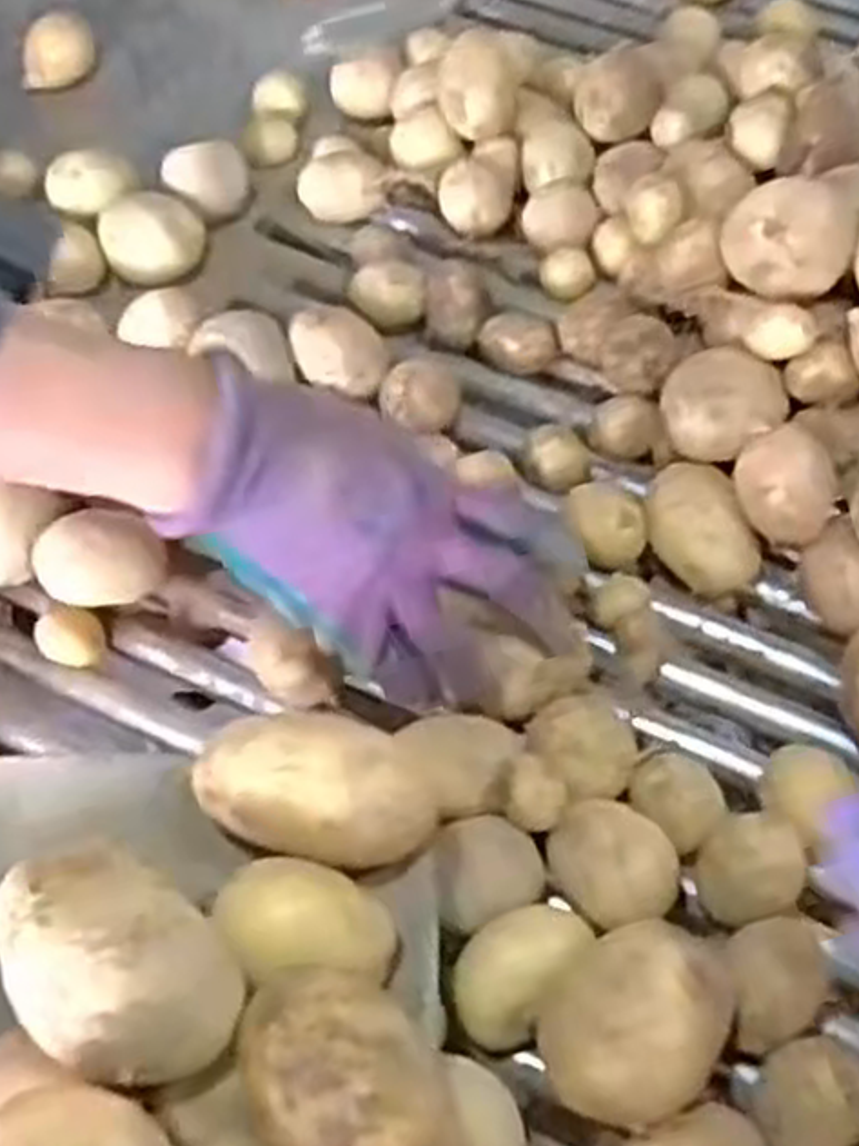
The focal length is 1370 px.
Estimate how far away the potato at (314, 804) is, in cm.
46.1
